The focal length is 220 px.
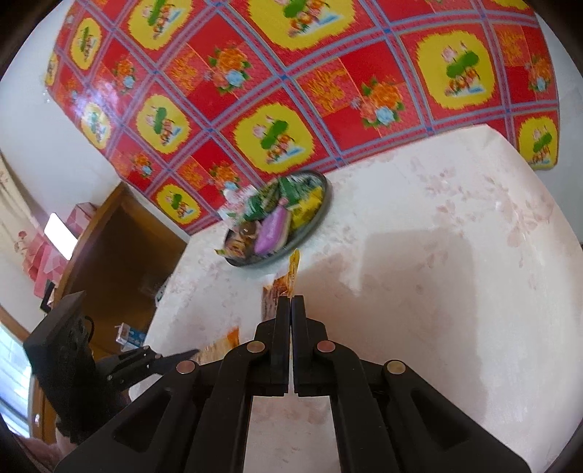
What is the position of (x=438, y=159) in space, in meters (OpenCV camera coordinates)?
(0.165, -0.096, 0.200)

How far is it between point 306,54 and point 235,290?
1.029 feet

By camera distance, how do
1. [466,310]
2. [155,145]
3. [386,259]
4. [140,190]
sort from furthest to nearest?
[140,190]
[155,145]
[386,259]
[466,310]

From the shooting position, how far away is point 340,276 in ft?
0.648

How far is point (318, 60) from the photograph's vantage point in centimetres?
20.5

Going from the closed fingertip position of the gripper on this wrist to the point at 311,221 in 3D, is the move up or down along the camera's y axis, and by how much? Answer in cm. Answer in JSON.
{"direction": "up", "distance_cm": 6.1}

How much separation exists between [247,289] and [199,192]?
275 millimetres

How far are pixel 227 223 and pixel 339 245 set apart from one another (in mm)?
169

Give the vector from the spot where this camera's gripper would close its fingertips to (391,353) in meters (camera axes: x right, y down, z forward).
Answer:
(0.067, 0.038, 0.000)

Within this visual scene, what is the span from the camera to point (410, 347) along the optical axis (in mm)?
123

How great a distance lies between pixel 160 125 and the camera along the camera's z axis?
0.304 m

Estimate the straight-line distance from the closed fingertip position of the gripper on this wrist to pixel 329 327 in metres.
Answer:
0.060

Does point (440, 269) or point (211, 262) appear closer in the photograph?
point (440, 269)

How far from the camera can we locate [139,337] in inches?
23.36

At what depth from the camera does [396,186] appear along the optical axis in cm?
21.9

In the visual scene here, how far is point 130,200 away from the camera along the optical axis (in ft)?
1.534

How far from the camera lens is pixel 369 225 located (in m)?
0.212

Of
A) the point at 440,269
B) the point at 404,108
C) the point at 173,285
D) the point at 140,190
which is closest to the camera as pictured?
the point at 440,269

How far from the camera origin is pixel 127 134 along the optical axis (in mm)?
319

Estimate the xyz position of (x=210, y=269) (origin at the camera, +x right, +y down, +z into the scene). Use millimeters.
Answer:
(-134, 42, 347)

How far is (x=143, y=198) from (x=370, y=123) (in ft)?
1.760

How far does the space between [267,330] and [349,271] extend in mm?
118

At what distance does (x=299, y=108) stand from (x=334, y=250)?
0.198 meters

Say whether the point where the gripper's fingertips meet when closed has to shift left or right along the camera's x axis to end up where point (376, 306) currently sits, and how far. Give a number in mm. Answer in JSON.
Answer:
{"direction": "right", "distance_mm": 63}

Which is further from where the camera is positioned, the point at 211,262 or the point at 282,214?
the point at 211,262

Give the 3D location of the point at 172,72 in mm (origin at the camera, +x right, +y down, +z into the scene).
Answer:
(-180, -257, 225)

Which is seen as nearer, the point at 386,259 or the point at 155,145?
the point at 386,259
